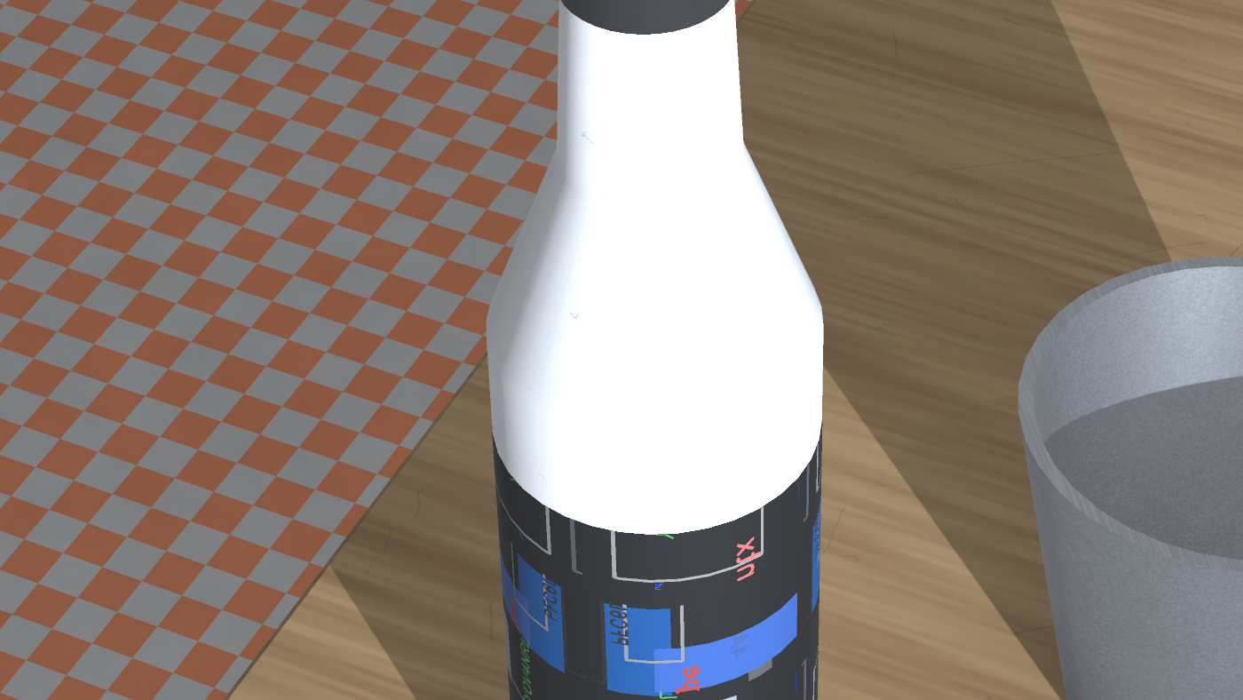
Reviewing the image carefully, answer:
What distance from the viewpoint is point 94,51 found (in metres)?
2.427

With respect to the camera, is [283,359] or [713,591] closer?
[713,591]

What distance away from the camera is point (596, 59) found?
0.599 m

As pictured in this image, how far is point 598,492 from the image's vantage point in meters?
0.644

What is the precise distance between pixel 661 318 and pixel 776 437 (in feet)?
0.116

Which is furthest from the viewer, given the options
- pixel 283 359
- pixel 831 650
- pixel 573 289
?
pixel 283 359

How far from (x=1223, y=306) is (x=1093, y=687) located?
83mm

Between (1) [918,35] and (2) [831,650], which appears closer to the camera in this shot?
(2) [831,650]

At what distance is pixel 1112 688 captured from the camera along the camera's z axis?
29.03 inches

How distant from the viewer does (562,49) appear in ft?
1.993

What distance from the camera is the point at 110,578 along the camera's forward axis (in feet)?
6.795

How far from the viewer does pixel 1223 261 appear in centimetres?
75.1

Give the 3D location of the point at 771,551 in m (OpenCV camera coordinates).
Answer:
(0.027, 0.036, 0.662)

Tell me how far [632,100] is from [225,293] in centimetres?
166.3

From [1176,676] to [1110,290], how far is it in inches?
3.18

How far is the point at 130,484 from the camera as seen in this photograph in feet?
6.977

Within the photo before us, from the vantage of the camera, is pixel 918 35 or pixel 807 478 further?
pixel 918 35

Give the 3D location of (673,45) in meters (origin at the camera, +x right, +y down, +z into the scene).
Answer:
(0.008, -0.049, 0.595)

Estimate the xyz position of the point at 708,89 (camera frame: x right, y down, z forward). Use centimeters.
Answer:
(1.4, -4.3, 60.5)

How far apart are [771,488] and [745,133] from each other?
27.1cm

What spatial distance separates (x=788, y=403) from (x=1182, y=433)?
0.157 metres

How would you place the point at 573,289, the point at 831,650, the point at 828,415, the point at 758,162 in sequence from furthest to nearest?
1. the point at 758,162
2. the point at 828,415
3. the point at 831,650
4. the point at 573,289

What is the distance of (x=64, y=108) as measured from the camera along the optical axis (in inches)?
93.85
